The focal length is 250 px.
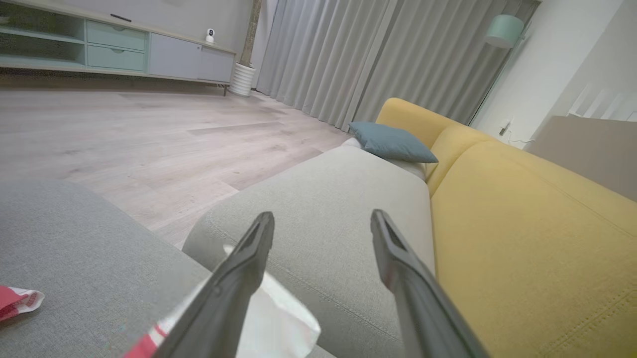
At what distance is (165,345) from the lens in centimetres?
5.7

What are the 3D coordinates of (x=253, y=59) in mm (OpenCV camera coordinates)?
(-937, -1999, 3491)

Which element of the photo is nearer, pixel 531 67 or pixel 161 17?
pixel 531 67

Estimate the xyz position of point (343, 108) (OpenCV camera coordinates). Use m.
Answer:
(0.353, -1.307, 3.518)

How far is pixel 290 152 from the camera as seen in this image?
2.027m

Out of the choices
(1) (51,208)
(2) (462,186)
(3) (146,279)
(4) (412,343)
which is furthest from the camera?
(2) (462,186)

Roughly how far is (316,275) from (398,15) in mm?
3590

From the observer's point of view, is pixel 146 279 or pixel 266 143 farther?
pixel 266 143

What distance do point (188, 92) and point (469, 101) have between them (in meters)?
3.233

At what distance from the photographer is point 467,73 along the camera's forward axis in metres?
2.878

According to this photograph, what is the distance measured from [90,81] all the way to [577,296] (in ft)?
9.369

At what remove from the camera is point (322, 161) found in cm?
101.6

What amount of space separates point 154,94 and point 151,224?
178.4 centimetres

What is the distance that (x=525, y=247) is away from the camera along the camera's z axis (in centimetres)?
41.3

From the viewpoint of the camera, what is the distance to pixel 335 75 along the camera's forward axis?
134.12 inches

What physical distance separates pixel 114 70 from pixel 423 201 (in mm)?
2324

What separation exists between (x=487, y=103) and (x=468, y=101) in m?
0.417

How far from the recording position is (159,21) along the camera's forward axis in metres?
2.189

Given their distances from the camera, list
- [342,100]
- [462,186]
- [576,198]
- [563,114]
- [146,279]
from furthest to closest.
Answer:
1. [342,100]
2. [563,114]
3. [462,186]
4. [576,198]
5. [146,279]

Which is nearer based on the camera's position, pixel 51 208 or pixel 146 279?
pixel 146 279

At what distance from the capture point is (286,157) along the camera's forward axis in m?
1.895

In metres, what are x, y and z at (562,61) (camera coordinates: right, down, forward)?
(1.396, -0.790, 1.331)

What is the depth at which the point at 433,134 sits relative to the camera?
2.396 metres
